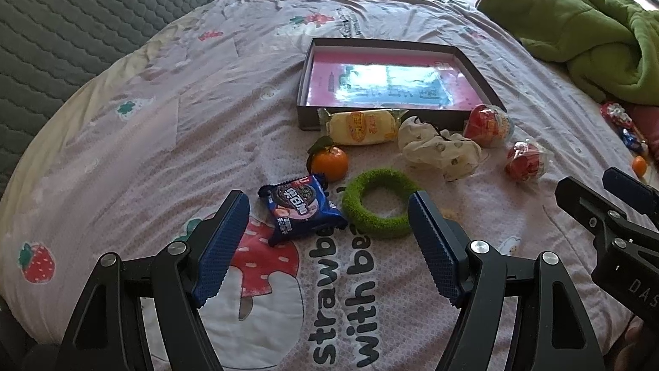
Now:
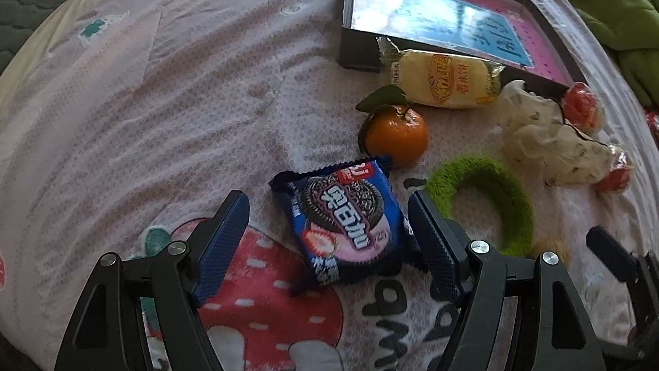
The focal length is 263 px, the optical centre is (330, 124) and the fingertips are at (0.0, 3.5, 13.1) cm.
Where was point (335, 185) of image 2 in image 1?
[291, 187]
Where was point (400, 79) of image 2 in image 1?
[330, 132]
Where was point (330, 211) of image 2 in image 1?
[288, 199]
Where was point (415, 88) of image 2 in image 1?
[341, 135]
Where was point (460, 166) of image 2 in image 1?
[367, 174]
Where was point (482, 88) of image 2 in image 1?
[388, 127]
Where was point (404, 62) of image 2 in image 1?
[333, 121]
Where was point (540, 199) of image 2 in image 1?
[441, 190]
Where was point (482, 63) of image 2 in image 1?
[387, 112]
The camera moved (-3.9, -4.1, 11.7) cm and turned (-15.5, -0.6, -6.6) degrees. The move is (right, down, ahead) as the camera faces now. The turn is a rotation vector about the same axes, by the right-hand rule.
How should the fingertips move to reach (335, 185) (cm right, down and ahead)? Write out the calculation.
Match in image 1: (291, 187)
Lens distortion: small
Without the rotation = (291, 187) rotated by (15.5, 0.6, 6.6) degrees = (292, 110)
Shift in y = 110 - 185 = -75 px
Pixels from centre = 110 - 124 = -14 px
Depth = (focal length * move down - pixels from centre * move ahead) / shift = (263 * (-4.1) - (-14) * 11.7) / (-75) = (-1078.3 - (-163.8)) / (-75) = -914.5 / (-75) = 12.2 cm
Right of the camera = (x - centre x) * depth / focal length = (335 - 330) * 12.2 / 263 = 0.2 cm
Down from the camera = (y - centre y) * depth / focal length = (185 - 124) * 12.2 / 263 = 2.8 cm
From the fingertips = (right, down, depth) - fingertips = (0.2, 2.8, 12.2) - (0.0, 3.5, 13.1) = (0.2, -0.7, -0.9) cm
If I closed now, would that point be between the fingertips? yes
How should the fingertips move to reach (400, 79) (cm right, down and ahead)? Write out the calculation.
Match in image 1: (330, 132)
Lens distortion: small
Without the rotation = (330, 132) rotated by (15.5, 0.6, 6.6) degrees = (336, 60)
Shift in x = 336 - 400 = -64 px
Pixels from centre = 336 - 330 = 6 px
Depth = (focal length * move right - pixels from centre * move ahead) / shift = (263 * (-3.9) - 6 * 11.7) / (-64) = (-1025.7 - 70.2) / (-64) = -1095.9 / (-64) = 17.1 cm
Right of the camera ~ 4.7 cm
Down from the camera ~ -3.1 cm
From the fingertips = (right, down, depth) - fingertips = (4.7, -3.1, 17.1) - (0.0, 3.5, 13.1) = (4.7, -6.6, 4.0) cm
If I closed now, would that point be between the fingertips? no
